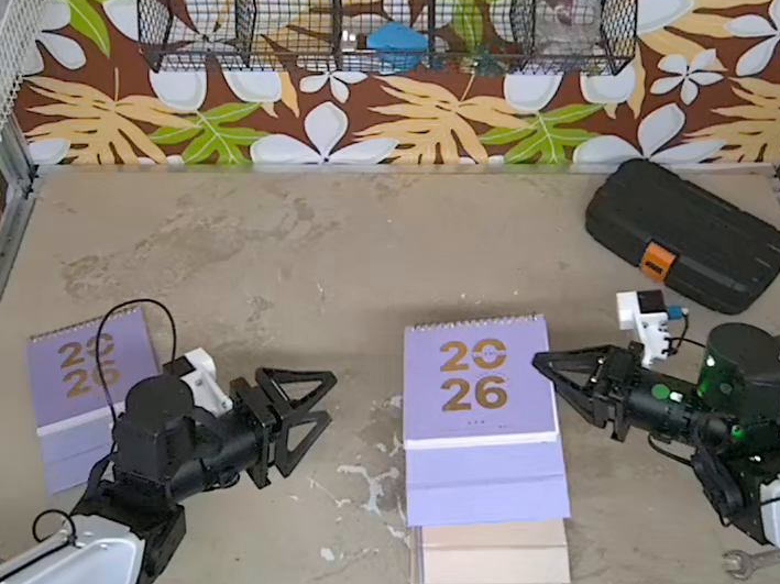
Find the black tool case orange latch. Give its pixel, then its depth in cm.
(714, 252), 106.1 cm
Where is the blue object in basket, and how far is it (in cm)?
(401, 48), 95.6 cm
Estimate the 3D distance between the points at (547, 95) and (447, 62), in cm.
27.0
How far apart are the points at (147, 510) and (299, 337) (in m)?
0.41
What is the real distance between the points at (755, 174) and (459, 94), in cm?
49.4
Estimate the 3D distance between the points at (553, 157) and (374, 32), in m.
0.41
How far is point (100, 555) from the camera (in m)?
0.59
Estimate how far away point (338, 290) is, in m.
1.10
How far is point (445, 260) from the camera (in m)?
1.13
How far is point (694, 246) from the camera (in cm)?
106.1
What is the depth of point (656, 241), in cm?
107.1
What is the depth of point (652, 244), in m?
1.07
